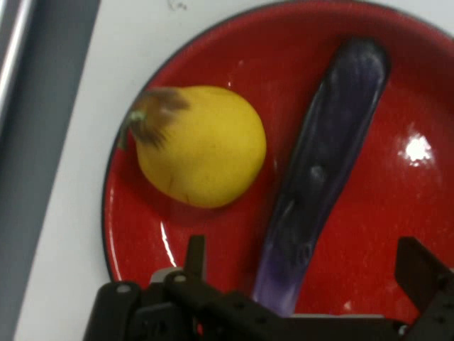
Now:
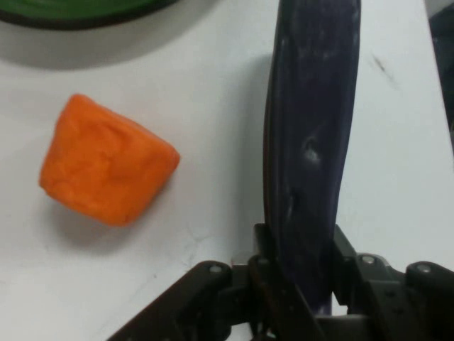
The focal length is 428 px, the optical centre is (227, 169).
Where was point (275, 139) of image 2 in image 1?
moved
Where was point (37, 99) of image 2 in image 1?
out of view
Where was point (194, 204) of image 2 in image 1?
out of view
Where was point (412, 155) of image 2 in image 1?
out of view
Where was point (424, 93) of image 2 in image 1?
out of view
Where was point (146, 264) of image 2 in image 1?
out of view
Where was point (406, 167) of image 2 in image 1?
out of view
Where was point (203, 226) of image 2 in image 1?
out of view
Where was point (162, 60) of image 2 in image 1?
out of view
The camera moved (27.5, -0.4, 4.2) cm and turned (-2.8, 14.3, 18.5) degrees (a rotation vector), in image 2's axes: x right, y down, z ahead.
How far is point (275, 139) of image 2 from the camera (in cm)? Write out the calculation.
Same point in image 1: it moved, so can't triangulate
Estimated depth ~ 16.0 cm
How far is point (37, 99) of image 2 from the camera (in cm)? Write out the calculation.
Same point in image 1: out of view, so can't triangulate
Estimated depth ~ 23.7 cm
